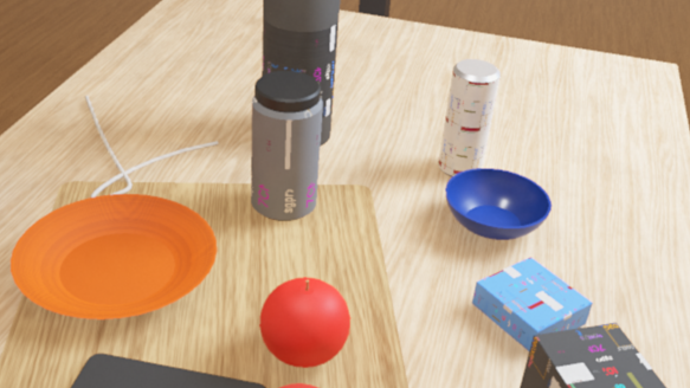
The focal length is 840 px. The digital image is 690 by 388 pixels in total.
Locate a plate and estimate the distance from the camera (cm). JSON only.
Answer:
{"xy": [114, 256], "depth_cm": 82.4}

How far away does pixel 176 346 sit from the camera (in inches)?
28.96

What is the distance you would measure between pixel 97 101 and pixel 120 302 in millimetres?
404

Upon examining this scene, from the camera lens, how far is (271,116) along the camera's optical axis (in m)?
0.823

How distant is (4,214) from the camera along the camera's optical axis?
2.876 feet

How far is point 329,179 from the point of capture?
0.976 meters

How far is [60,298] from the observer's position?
2.496 feet

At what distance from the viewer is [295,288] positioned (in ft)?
2.305

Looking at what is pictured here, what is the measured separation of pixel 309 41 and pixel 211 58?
313mm

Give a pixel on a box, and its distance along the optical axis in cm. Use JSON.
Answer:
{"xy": [530, 302], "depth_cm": 77.7}

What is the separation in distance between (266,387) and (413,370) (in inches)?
5.10

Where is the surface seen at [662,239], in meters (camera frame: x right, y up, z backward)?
(0.347, -0.050, -0.923)

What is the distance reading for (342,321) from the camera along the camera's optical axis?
27.52 inches

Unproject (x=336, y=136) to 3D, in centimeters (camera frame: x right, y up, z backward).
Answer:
(-1.1, 7.2, -105.7)

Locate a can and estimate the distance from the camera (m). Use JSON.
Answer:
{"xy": [468, 116], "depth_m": 0.944}

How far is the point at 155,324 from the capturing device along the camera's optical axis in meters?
0.755
